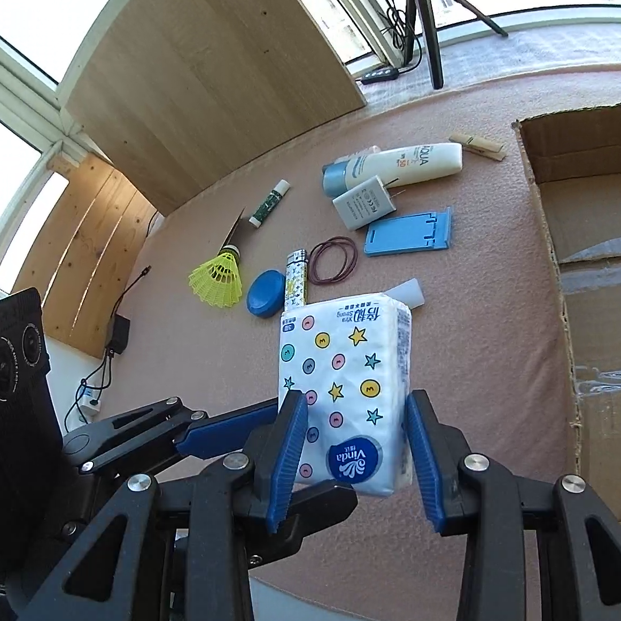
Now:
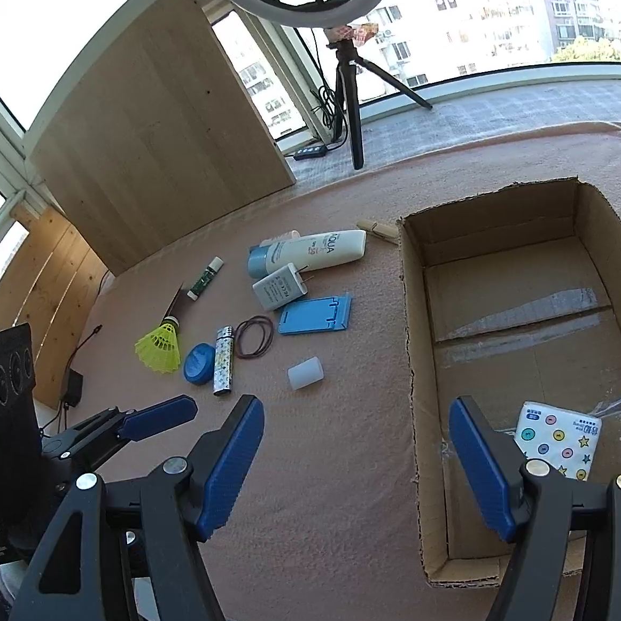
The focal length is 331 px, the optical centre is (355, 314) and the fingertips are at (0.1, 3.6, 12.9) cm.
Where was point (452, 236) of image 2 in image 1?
[567, 150]
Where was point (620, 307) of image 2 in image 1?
out of view
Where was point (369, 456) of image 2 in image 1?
[482, 399]
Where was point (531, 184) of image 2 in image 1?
out of view
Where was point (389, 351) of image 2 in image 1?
[503, 274]
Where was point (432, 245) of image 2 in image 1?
[544, 159]
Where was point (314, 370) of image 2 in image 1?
[413, 295]
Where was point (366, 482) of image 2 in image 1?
[479, 431]
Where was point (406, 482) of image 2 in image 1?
[528, 431]
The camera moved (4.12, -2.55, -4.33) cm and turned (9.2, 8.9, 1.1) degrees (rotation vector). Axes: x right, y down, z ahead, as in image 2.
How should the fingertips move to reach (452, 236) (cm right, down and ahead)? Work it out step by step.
In image 1: (567, 150)
Lens distortion: too large to triangulate
Depth by eye ~ 26.9 cm
Right of the camera ~ 8.4 cm
Down from the camera ~ -6.6 cm
From the fingertips = (right, down, depth) - fingertips = (8.4, -6.6, 26.9) - (0.1, 3.6, 12.9) = (8.3, -10.2, 14.0) cm
If I closed now, would that point be between the fingertips? no
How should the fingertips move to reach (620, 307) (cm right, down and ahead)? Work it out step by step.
In image 1: out of view, so can't triangulate
Depth by eye ~ 19.2 cm
Right of the camera ~ 20.3 cm
Down from the camera ~ -0.5 cm
From the fingertips = (right, down, depth) - fingertips = (20.3, -0.5, 19.2) - (0.1, 3.6, 12.9) = (20.2, -4.1, 6.3) cm
If I closed now, would that point be between the fingertips? no
